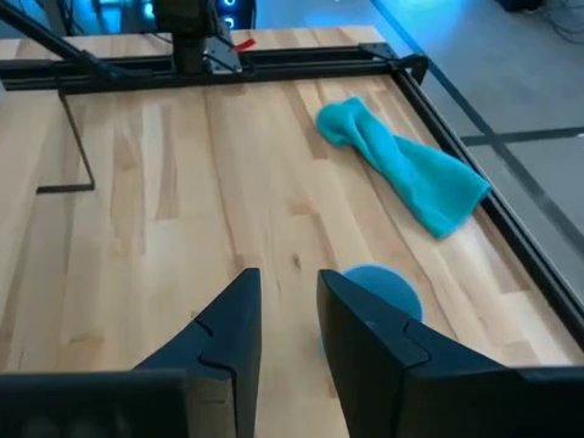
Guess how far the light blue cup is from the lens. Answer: The light blue cup lies at roughly 35.7 cm from the camera.
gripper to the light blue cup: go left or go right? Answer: Compared with the jaws, the light blue cup is off to the right.
